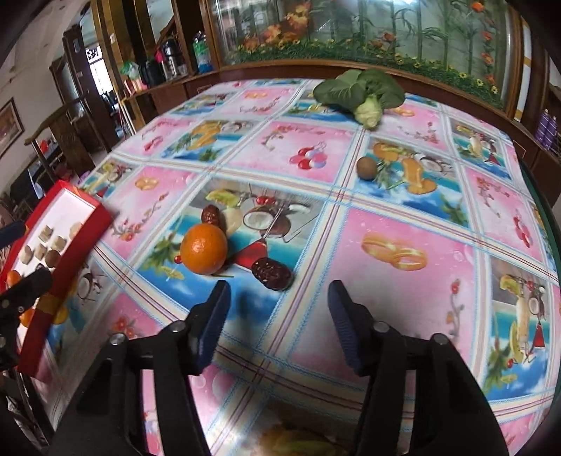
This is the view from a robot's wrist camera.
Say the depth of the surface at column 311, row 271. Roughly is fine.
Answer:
approx. 0.14 metres
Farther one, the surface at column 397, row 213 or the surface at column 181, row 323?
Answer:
the surface at column 397, row 213
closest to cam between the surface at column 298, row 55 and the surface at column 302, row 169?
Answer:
the surface at column 302, row 169
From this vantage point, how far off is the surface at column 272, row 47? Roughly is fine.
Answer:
approx. 0.87 metres
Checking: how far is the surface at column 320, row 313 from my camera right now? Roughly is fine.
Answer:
approx. 0.12 metres
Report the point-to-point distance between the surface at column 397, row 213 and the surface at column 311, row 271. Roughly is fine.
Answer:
approx. 0.09 metres
